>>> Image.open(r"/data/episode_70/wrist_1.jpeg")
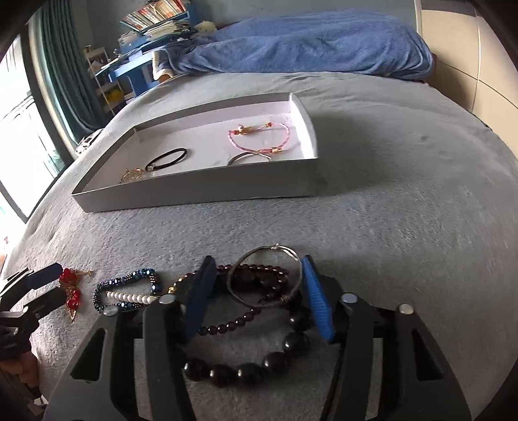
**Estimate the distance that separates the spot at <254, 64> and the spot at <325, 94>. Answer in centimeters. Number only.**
56.0

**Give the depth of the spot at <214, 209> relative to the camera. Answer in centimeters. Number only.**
16.8

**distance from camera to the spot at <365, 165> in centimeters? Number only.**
18.1

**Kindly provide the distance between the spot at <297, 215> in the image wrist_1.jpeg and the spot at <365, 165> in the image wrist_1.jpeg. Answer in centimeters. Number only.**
10.1

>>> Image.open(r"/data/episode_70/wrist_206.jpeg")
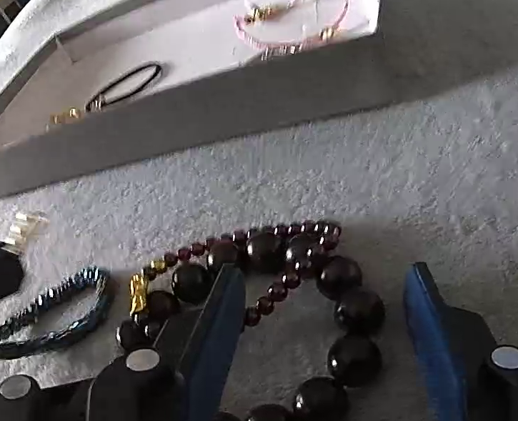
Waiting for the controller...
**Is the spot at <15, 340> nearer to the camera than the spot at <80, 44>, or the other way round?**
spot at <15, 340>

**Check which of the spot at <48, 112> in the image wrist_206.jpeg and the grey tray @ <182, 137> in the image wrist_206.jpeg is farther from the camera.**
spot at <48, 112> in the image wrist_206.jpeg

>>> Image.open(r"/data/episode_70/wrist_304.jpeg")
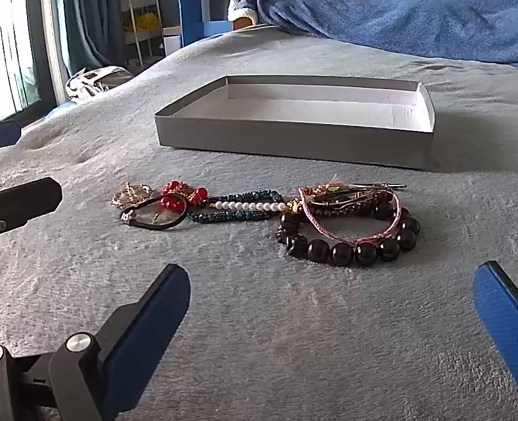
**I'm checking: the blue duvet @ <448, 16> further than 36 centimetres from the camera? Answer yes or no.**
Yes

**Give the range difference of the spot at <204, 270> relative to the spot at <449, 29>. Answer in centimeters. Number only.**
-61.3

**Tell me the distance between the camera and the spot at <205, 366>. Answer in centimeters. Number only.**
15.9

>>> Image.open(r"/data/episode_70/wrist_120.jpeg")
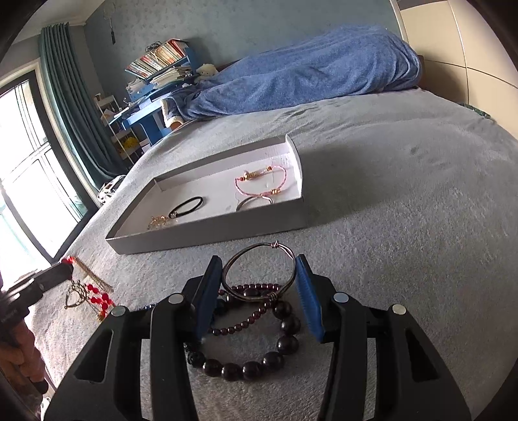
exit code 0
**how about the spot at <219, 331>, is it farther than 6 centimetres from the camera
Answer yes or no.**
Yes

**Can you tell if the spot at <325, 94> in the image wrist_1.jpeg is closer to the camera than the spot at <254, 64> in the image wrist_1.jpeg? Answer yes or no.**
Yes

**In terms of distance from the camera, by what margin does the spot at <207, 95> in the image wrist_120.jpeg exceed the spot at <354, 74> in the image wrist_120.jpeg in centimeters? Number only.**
28.5

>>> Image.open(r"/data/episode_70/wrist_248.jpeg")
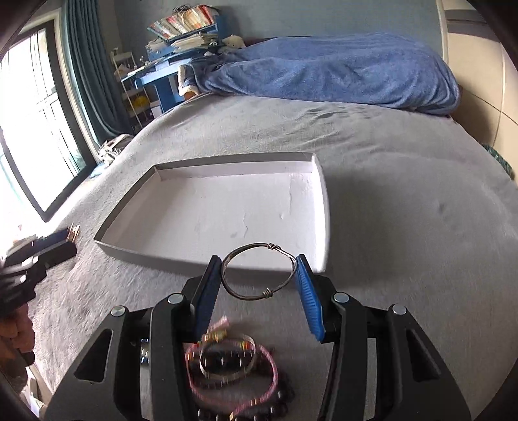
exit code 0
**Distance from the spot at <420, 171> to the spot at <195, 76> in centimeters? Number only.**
102.2

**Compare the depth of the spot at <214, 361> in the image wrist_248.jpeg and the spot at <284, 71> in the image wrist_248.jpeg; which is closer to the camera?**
spot at <214, 361> in the image wrist_248.jpeg

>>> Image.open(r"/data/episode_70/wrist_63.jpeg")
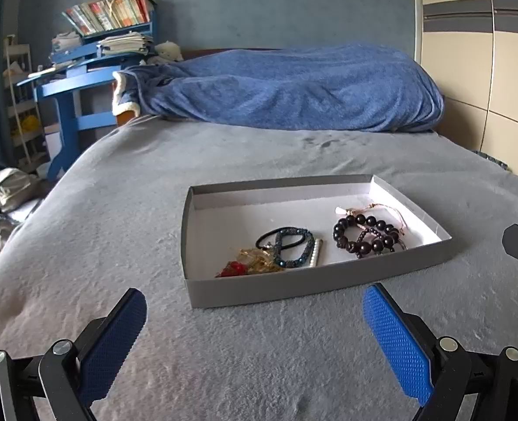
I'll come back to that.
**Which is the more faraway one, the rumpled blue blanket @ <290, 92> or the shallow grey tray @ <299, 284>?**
rumpled blue blanket

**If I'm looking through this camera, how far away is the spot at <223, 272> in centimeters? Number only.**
25.0

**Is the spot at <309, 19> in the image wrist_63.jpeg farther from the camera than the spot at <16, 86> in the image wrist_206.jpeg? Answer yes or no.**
Yes

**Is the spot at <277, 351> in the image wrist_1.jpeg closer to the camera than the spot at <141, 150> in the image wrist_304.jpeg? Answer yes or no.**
Yes

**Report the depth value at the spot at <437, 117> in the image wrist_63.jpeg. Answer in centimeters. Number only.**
90.2

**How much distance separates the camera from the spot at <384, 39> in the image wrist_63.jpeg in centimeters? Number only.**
154.7

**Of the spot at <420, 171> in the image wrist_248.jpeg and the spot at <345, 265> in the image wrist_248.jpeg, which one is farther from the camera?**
spot at <420, 171> in the image wrist_248.jpeg

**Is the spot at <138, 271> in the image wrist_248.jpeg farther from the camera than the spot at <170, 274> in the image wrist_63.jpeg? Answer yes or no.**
No

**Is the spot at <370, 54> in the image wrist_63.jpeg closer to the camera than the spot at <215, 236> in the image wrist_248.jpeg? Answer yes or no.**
No

